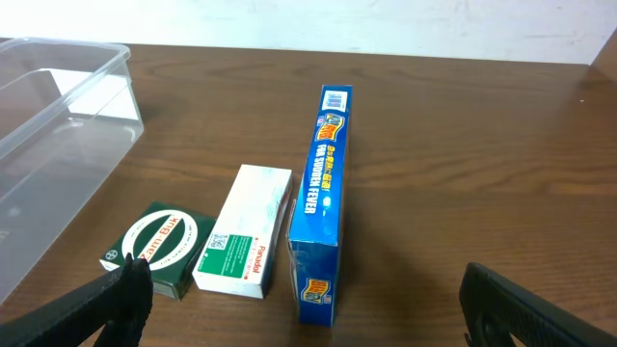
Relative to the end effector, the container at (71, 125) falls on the left.
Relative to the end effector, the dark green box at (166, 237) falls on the left.
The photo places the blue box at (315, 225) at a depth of 16.3 centimeters.
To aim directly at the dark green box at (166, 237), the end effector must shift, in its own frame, down.
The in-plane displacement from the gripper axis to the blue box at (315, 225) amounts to 0.5 centimeters right and 2.2 centimeters down.
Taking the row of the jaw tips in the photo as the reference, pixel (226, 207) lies above it.
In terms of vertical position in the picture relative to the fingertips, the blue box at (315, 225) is further up.
